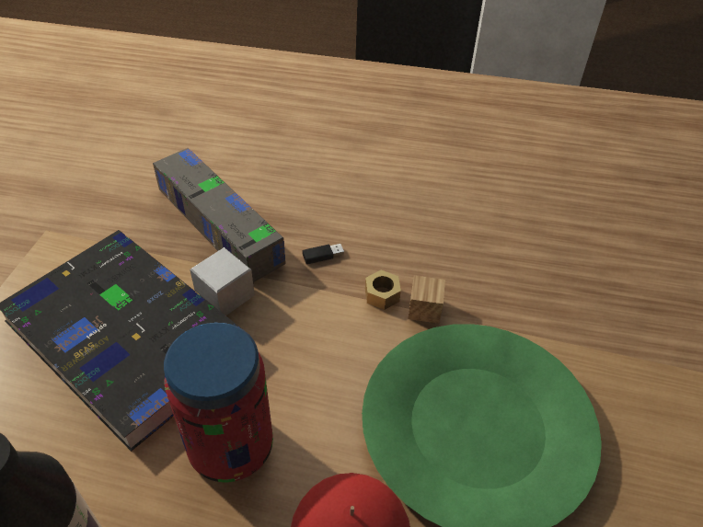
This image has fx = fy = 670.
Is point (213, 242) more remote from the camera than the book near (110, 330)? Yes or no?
yes
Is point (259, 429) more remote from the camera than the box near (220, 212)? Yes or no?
no
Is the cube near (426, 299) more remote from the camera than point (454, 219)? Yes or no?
no
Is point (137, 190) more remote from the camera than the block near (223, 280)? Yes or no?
yes
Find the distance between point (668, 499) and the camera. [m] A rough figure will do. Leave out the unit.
0.53
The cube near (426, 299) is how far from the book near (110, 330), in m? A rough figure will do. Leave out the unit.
0.28
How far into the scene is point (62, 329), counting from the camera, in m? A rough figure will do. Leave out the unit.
0.59
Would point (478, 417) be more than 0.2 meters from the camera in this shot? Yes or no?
yes
